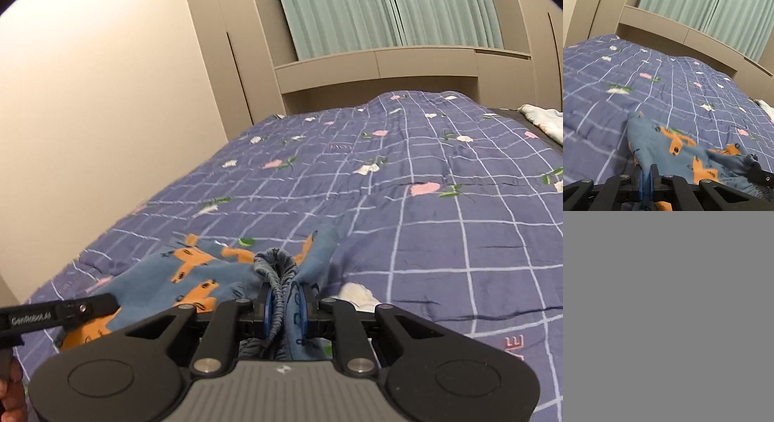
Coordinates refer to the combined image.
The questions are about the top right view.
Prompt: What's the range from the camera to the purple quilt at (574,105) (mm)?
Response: 269mm.

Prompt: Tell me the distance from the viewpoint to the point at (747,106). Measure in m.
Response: 0.812m.

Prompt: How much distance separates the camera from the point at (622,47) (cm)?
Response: 91.5cm.

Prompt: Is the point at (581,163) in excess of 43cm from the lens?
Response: No.

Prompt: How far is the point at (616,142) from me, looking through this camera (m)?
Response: 0.239m.

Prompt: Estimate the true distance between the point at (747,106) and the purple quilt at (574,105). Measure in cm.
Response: 77.8cm.

